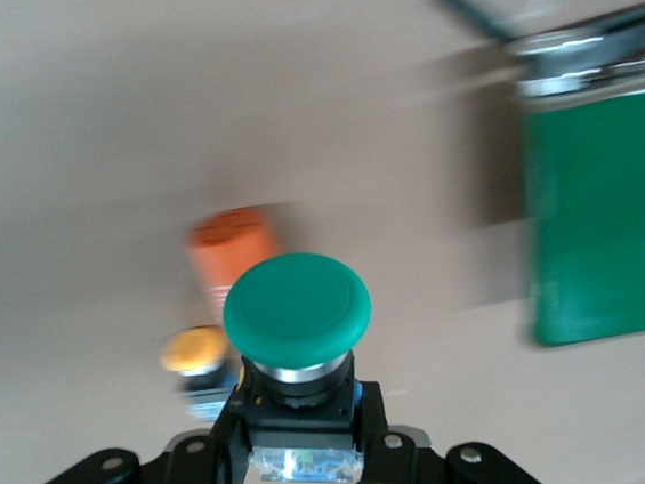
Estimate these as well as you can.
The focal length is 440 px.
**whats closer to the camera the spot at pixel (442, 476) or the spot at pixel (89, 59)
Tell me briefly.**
It looks like the spot at pixel (442, 476) is nearer.

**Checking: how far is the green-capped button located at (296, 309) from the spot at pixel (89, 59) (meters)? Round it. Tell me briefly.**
I'd say 0.21 m.

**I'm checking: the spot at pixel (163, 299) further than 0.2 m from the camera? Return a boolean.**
true

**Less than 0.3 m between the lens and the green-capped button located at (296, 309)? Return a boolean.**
true

